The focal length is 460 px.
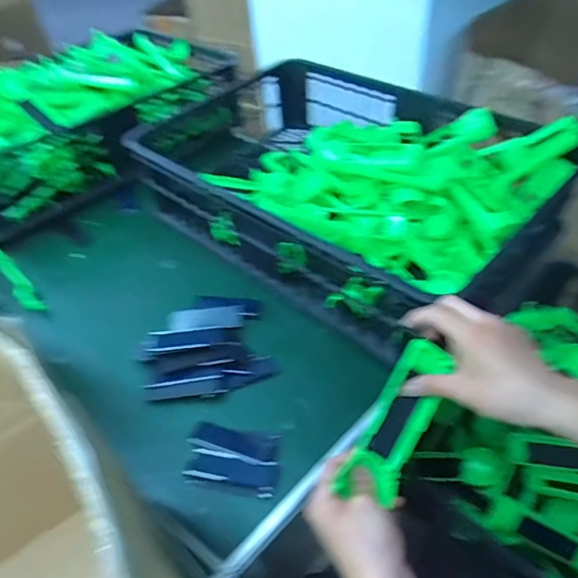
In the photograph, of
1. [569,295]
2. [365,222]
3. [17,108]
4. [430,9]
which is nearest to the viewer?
[365,222]

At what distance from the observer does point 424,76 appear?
139.4cm

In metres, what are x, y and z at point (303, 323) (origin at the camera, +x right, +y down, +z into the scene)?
(0.019, 0.045, 0.604)

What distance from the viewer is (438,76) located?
1.352 meters

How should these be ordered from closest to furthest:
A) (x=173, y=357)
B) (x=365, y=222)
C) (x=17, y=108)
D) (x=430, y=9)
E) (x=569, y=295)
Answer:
(x=173, y=357), (x=365, y=222), (x=17, y=108), (x=569, y=295), (x=430, y=9)

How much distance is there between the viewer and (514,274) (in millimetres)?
595

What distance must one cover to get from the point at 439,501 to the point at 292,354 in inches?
13.80

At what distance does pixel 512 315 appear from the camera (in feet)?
3.250

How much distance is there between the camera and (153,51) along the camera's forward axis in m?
1.052

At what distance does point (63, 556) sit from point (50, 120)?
706 millimetres

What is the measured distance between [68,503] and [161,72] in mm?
903

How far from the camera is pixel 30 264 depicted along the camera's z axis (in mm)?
761

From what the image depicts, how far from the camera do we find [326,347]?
0.575 metres

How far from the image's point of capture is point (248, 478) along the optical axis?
0.472 metres

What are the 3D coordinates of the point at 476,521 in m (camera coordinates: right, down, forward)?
(0.278, 0.344, 0.666)

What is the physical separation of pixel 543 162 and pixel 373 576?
0.583m

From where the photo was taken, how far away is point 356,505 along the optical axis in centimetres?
36.4

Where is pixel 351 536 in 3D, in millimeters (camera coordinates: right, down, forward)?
(48, 192, 348)

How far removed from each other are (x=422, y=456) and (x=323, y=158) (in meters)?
0.511

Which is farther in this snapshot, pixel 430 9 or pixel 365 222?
pixel 430 9

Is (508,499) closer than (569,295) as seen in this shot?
Yes

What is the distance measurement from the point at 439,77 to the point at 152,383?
1.226 meters

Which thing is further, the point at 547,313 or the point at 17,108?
the point at 547,313
